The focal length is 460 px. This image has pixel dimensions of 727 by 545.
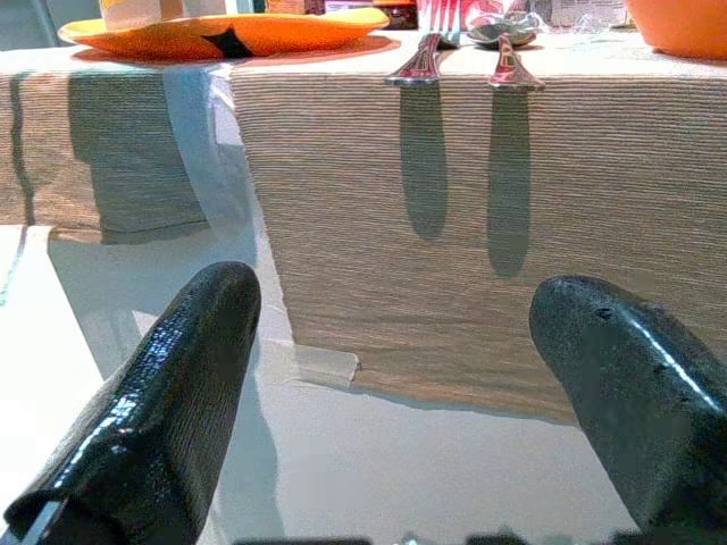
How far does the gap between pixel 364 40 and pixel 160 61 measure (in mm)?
166

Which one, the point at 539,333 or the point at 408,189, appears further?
the point at 408,189

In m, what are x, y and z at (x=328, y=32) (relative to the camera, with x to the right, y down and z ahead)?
(-0.019, -0.140, 0.268)

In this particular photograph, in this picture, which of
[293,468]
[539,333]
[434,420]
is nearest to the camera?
[539,333]

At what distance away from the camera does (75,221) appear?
0.289 metres

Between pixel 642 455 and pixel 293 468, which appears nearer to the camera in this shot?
pixel 642 455

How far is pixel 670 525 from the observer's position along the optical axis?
0.211 ft

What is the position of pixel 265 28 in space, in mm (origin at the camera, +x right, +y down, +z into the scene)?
(-52, -130, 245)

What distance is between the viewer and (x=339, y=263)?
0.890ft

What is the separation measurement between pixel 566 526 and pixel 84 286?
0.421 m

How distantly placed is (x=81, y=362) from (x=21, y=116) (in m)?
0.252

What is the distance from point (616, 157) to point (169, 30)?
0.747 feet

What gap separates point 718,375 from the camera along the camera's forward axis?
0.201 feet

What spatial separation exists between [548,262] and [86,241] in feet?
0.907

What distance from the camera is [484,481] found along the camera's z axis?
35.0cm

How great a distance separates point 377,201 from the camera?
23.8 centimetres

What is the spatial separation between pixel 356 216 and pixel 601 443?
0.600ft

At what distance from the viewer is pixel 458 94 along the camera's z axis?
19.9 cm

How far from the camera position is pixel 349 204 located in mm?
244

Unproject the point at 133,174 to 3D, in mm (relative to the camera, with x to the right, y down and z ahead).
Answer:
(-131, -55, 262)

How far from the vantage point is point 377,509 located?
0.412 m

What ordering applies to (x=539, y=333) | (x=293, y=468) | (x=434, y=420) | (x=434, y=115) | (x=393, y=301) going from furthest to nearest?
1. (x=293, y=468)
2. (x=434, y=420)
3. (x=393, y=301)
4. (x=434, y=115)
5. (x=539, y=333)

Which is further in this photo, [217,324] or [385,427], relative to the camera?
[385,427]
